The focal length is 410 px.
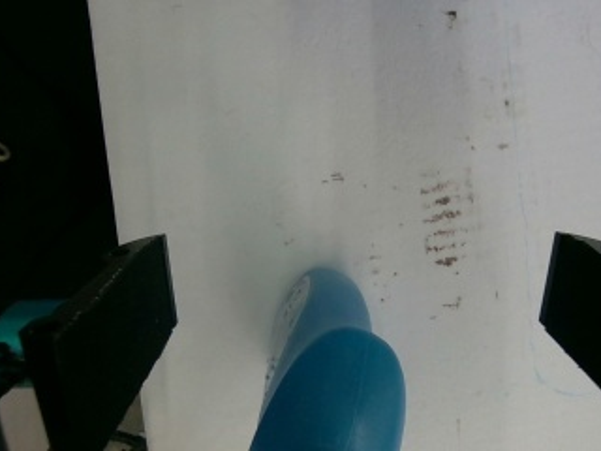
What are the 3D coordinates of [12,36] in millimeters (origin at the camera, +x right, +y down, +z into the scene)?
(-263, -173, 378)

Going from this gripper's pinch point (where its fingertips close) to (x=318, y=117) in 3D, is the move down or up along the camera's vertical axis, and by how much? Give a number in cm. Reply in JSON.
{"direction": "up", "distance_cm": 8.5}

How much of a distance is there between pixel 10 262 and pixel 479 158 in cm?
41.2

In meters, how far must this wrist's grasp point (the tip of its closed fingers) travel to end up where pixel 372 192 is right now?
0.197

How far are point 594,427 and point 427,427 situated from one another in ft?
0.441

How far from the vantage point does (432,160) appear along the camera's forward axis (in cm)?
30.0

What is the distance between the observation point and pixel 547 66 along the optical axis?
29.6cm

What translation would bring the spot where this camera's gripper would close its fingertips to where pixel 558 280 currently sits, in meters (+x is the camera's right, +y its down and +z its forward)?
(0.047, 0.006, -0.020)

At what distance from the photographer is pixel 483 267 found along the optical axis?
1.002 feet

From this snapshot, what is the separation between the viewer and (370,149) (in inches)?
11.80

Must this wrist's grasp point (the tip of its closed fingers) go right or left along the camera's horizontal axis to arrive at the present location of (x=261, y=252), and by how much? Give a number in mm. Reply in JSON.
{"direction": "left", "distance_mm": 41}

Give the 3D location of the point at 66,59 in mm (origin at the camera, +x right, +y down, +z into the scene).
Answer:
(-220, -157, 389)

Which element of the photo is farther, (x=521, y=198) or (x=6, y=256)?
(x=6, y=256)

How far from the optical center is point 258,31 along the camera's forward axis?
294mm

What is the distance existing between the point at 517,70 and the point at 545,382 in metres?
0.240

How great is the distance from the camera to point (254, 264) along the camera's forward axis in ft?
0.999

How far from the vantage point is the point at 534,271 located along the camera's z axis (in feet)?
1.004

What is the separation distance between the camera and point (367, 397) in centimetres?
14.2

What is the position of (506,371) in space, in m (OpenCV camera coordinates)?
(0.160, 0.113, 0.310)

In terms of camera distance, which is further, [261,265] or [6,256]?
[6,256]

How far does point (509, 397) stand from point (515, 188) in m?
0.162

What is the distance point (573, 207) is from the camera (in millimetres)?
303

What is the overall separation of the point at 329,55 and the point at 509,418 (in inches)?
12.19

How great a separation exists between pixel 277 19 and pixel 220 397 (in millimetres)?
282
